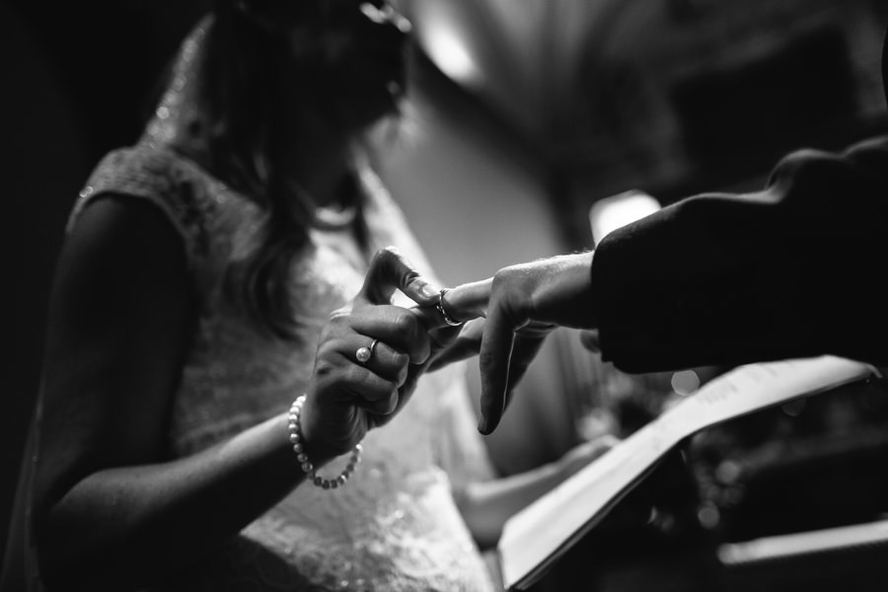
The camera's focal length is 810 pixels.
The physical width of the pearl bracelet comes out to 56mm.
